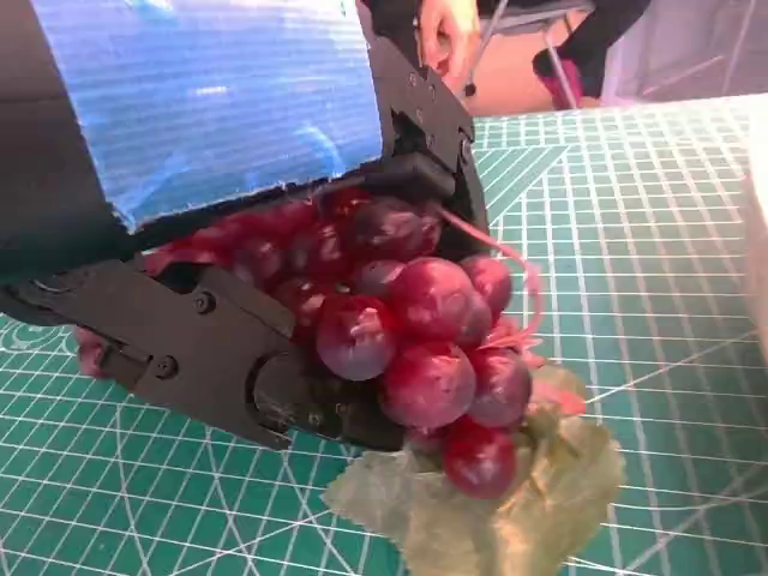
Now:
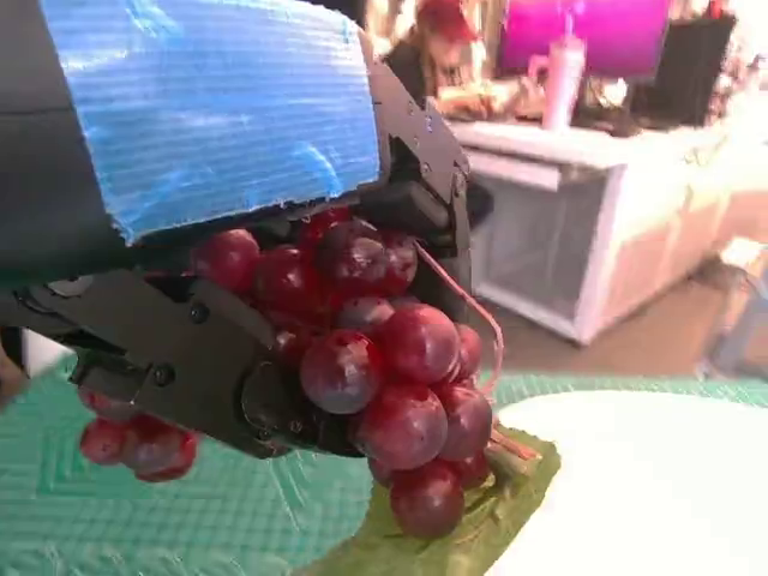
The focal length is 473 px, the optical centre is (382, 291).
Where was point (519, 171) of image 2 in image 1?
out of view
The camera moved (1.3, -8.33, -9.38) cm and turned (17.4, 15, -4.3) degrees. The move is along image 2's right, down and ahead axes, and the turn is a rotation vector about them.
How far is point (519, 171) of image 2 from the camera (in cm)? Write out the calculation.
Same point in image 1: out of view, so can't triangulate
Depth ~ 130.9 cm
